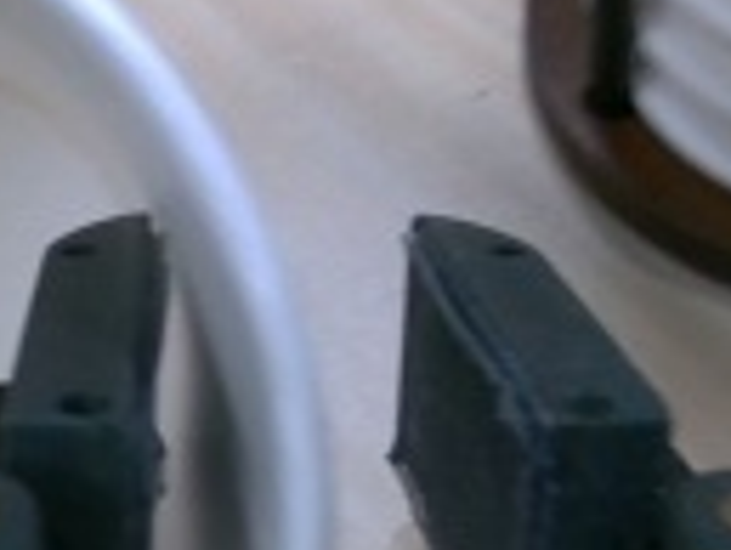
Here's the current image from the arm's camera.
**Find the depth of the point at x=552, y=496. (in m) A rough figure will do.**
Looks like 0.08 m.

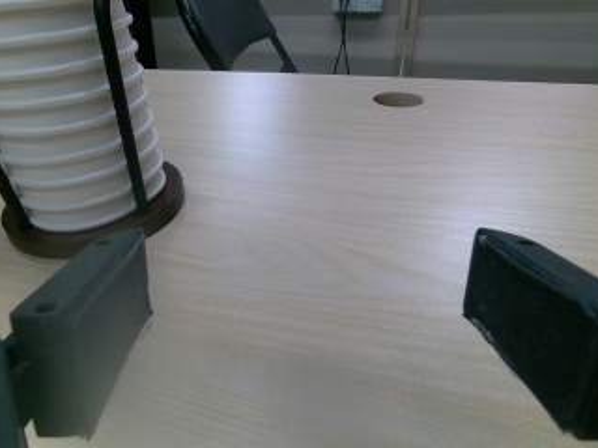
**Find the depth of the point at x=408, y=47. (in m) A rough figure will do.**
Looks like 1.47 m.

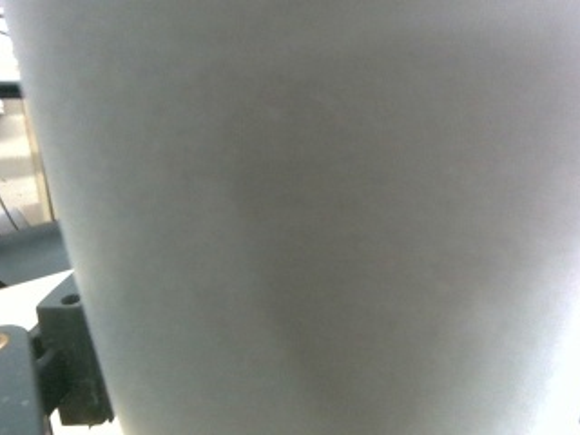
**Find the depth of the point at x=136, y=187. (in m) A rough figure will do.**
Looks like 0.05 m.

